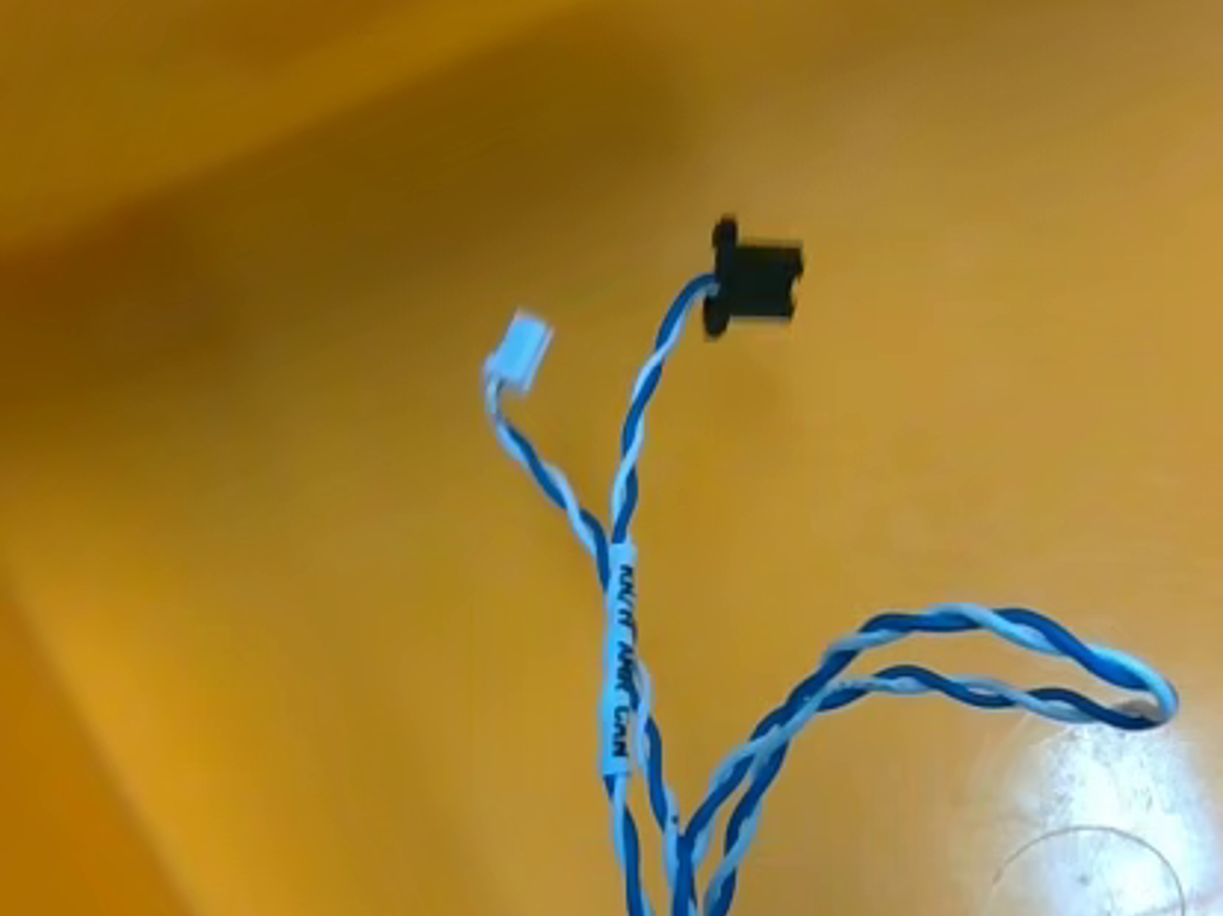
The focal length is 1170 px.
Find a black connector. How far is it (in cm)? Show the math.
Location: (745, 279)
Endpoints: (716, 277), (793, 286)
Apparent size = √((793 − 716)² + (286 − 277)²) = 78 px
Physical size ≈ 1.0 cm
Distance from the camera = focal length × physical size / apparent size = 1170 × 1.0 / 78 = 15.0 cm
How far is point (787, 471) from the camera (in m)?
0.165
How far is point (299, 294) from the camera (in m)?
0.160
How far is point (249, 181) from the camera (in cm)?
15.6
